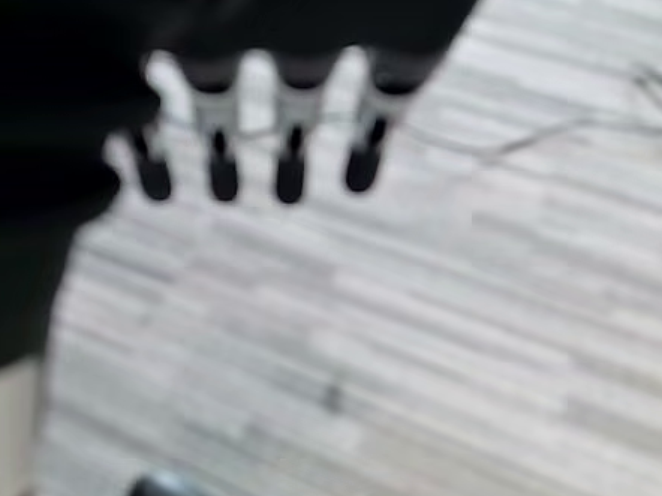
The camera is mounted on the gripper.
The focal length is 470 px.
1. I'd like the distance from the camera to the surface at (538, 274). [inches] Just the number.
30.5
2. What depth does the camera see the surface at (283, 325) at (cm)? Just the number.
67.3
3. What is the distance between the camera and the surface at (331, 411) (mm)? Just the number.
620
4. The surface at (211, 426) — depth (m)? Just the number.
0.587
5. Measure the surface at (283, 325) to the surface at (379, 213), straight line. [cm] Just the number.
25.7
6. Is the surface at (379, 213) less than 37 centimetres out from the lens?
No
